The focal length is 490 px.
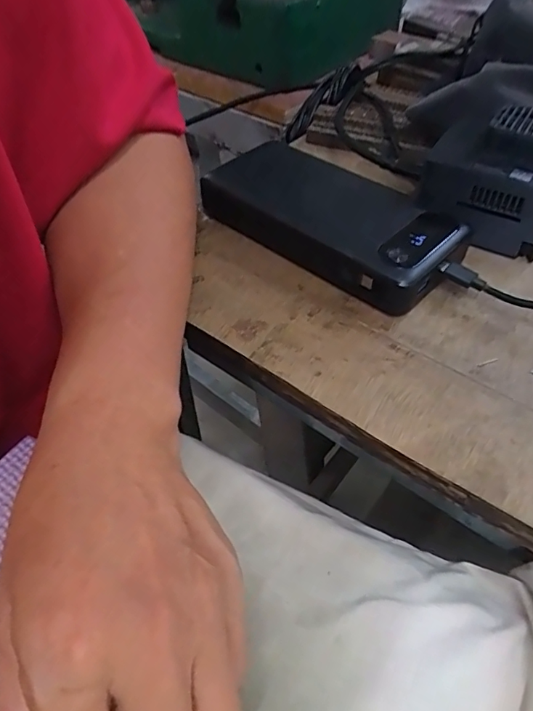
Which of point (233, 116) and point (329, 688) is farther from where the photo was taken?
point (233, 116)

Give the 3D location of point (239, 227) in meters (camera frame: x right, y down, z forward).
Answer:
(-0.017, -0.079, 0.304)

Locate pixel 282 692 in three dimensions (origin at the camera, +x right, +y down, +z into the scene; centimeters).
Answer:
(0.5, 11.7, 17.1)

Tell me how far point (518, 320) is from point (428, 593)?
140 millimetres

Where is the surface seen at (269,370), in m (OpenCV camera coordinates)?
(0.002, 0.007, 0.235)

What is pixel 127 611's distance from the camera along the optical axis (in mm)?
133

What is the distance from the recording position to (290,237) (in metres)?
0.275

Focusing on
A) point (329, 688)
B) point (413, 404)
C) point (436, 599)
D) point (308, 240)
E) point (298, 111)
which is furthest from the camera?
point (298, 111)

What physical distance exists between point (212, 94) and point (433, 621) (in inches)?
21.76

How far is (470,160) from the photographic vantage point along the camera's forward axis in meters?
0.267

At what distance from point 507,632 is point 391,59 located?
0.442 metres

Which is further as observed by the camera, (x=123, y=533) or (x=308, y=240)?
(x=308, y=240)

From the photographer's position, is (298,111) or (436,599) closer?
(436,599)

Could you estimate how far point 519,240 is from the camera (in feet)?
0.891

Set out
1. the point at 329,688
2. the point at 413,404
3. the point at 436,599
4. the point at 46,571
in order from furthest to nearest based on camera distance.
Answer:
1. the point at 413,404
2. the point at 436,599
3. the point at 329,688
4. the point at 46,571

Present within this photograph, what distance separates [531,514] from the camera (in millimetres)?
187

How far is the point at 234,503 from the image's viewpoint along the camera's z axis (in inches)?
8.66

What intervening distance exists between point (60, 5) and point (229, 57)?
0.398 meters

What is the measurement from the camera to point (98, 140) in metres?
0.229

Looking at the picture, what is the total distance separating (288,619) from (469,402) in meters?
0.119

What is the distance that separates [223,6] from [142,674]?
607mm

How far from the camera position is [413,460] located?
0.202 meters

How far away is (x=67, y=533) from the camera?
0.471ft
